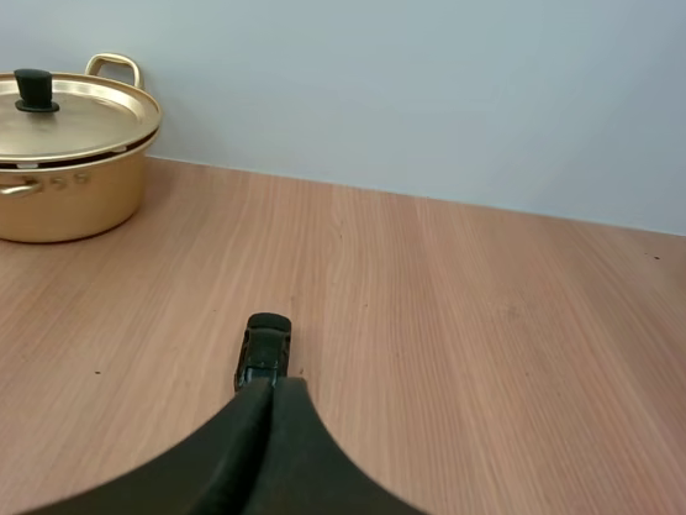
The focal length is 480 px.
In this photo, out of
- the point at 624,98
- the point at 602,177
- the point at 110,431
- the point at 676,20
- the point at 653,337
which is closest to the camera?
the point at 110,431

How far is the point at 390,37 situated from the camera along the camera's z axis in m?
0.411

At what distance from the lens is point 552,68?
0.425 m

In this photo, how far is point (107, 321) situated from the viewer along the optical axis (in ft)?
0.941

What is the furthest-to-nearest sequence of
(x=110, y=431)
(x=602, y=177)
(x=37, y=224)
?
(x=602, y=177) → (x=37, y=224) → (x=110, y=431)

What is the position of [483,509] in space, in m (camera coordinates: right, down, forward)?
(0.068, 0.123, 0.230)

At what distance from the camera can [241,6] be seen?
39.7 centimetres

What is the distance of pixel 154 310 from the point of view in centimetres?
30.2

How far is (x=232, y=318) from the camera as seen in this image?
30.8 cm

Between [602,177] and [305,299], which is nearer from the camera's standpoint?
[305,299]

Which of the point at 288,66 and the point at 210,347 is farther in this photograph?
the point at 288,66

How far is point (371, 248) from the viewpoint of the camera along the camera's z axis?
40.2 centimetres

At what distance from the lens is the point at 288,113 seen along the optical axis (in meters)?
0.449

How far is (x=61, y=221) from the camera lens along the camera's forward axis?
325 millimetres

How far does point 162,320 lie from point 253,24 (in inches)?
10.38

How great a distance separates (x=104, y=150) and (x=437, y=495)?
284 mm

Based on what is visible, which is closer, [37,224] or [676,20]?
[37,224]

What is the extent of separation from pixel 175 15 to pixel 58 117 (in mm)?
140

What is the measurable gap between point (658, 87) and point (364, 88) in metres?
0.263

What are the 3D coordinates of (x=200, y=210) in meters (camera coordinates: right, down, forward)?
(-0.122, -0.040, 0.407)

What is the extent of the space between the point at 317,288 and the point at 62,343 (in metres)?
0.165

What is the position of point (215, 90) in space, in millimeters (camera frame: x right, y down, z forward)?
(-117, -153, 437)

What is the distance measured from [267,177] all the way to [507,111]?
0.775ft
